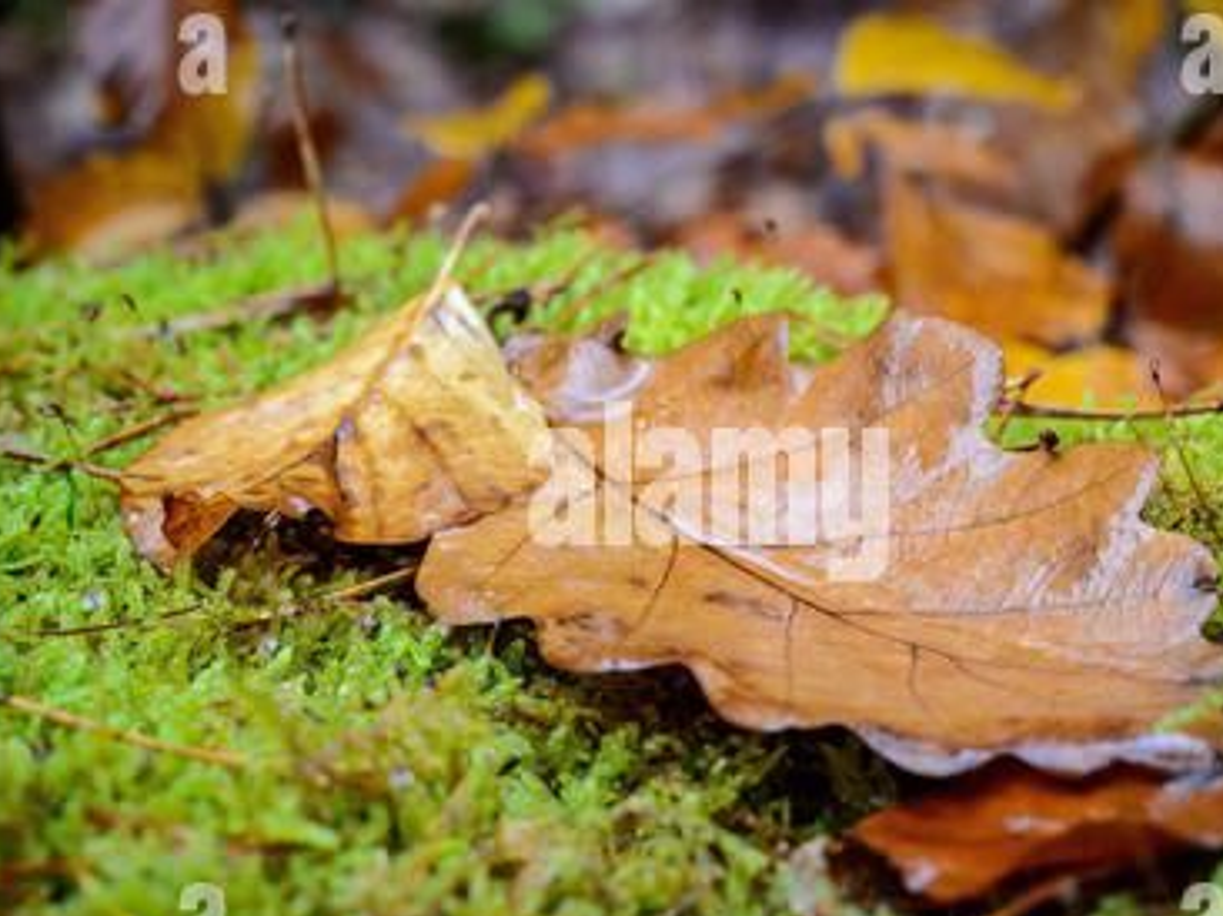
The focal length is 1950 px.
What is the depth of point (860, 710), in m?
0.19
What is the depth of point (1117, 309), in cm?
43.1
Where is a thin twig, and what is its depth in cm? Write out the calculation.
Location: (248, 620)
Edge pixels: (35, 636), (416, 573)
Apparent span = √((416 − 35)² + (636 − 573)²) = 386 px
Real span ≈ 4.3 cm
Distance = focal length × real span / apparent span = 1950 × 4.3 / 386 = 21.7 cm
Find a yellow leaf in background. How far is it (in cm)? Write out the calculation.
Location: (937, 65)
Edge pixels: (840, 45), (1077, 91)
Apparent span = √((1077 − 840)² + (91 − 45)²) = 241 px
Real span ≈ 5.8 cm
Distance = focal length × real span / apparent span = 1950 × 5.8 / 241 = 46.9 cm
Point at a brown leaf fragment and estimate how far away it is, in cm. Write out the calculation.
Location: (853, 556)
Edge pixels: (439, 536), (1221, 650)
Apparent span = √((1221 − 439)² + (650 − 536)²) = 790 px
Real span ≈ 8.5 cm
Distance = focal length × real span / apparent span = 1950 × 8.5 / 790 = 21.0 cm
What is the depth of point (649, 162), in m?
0.60
